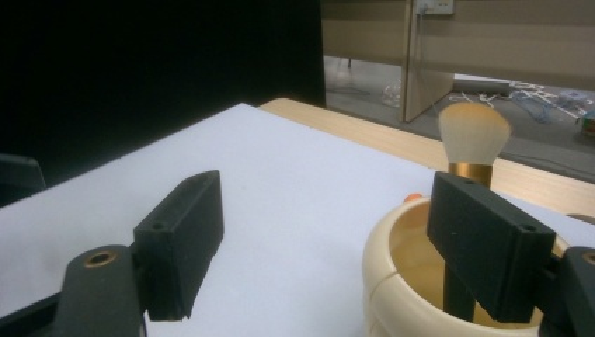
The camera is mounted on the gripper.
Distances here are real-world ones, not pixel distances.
1. dist the point at (531, 16) to the point at (570, 34)? Tell me briefly.
I get 16.1 centimeters.
2. Say whether the point at (364, 82) sits closer to the lens than the point at (96, 41) does. (Y/N)
N
3. Camera distance of the point at (121, 169)? Tell me briefly.
The depth is 46.8 centimeters.
4. What's the range from the camera to the point at (272, 146)? Tell me briefly.
Around 46.5 centimeters.
5. Is it the point at (531, 233) or the point at (570, 34) that's closer to the camera? Tell me briefly.
The closer one is the point at (531, 233).
6. depth of the point at (531, 16)
Tell me briefly.
About 126.5 centimeters.
7. Now find how far the point at (96, 41) is from the point at (272, 146). Tell me briefly.
Approximately 58.0 centimeters.
8. What's the spatial distance between the point at (531, 233) and the point at (364, 82)? Tell me briefly.
It's about 279.4 centimeters.
